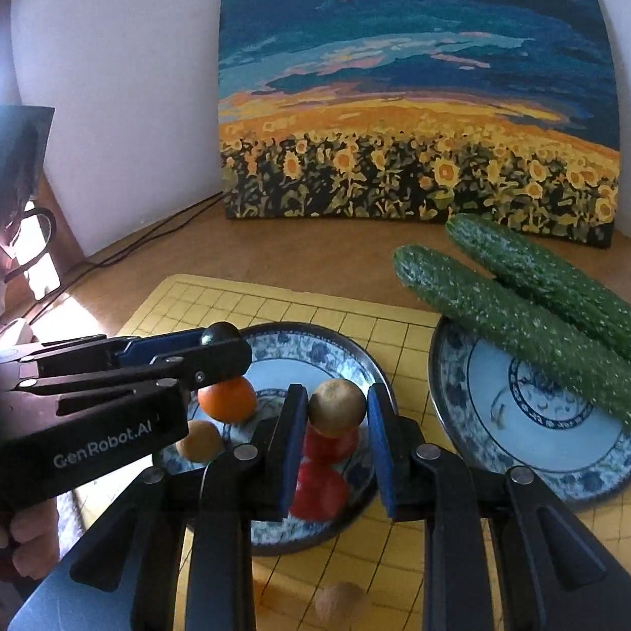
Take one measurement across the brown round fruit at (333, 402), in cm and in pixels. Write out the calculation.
Physical span ≈ 2.2 cm
Endpoints: (322, 383), (350, 430)
Apparent span = √((350 - 322)² + (430 - 383)²) = 55 px
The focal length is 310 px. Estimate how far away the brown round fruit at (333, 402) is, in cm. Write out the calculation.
Depth = focal length · physical span / apparent span = 310 · 2.2 / 55 = 12.4 cm
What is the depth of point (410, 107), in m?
0.269
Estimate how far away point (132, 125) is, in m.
0.328
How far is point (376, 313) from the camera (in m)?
0.232
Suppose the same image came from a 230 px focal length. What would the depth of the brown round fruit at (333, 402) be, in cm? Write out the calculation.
Depth = focal length · physical span / apparent span = 230 · 2.2 / 55 = 9.2 cm
